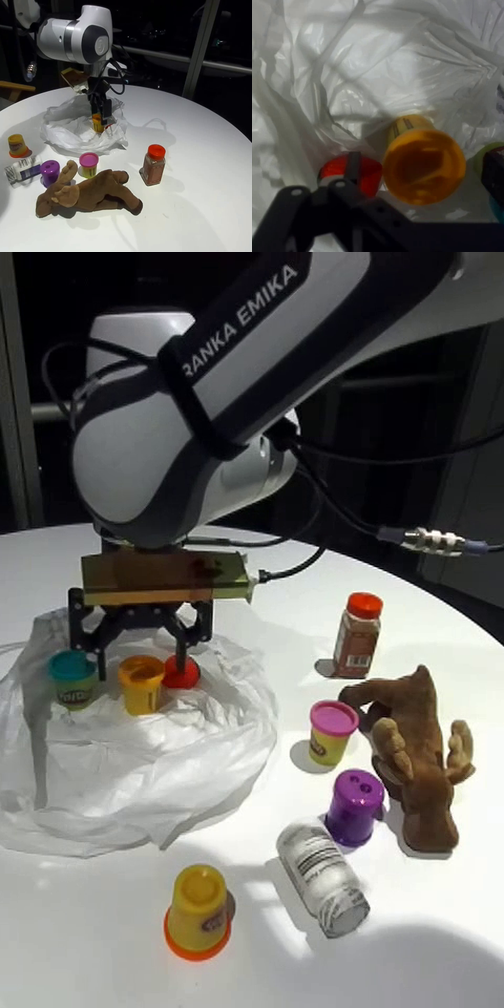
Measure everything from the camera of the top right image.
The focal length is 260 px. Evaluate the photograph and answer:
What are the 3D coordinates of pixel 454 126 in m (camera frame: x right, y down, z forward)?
(0.060, 0.001, 0.201)

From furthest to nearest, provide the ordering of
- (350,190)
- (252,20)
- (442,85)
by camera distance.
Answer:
(442,85), (252,20), (350,190)

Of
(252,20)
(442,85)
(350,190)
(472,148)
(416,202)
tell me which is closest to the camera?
(350,190)

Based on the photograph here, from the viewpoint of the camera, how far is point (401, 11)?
0.551ft

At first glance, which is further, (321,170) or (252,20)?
(321,170)

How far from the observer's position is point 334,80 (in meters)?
0.185

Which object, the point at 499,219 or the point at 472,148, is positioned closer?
the point at 499,219

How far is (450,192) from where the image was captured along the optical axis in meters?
0.161

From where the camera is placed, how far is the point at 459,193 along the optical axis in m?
0.225

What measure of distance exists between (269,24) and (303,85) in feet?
0.133

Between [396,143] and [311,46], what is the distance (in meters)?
0.080

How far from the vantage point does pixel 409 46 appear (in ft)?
0.585

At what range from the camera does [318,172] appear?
191 mm

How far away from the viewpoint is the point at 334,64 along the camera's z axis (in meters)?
0.180

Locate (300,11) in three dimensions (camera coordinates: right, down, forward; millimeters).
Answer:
(-48, -71, 158)

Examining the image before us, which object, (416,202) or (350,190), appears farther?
(416,202)

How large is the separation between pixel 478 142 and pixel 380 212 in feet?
0.464

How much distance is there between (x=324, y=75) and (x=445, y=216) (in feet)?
0.526

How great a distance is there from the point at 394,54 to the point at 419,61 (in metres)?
0.018

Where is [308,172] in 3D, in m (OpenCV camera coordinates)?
(-0.049, 0.033, 0.180)

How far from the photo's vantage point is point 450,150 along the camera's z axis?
0.153 meters

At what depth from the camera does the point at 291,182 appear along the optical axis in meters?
0.158

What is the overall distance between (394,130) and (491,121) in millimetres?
78
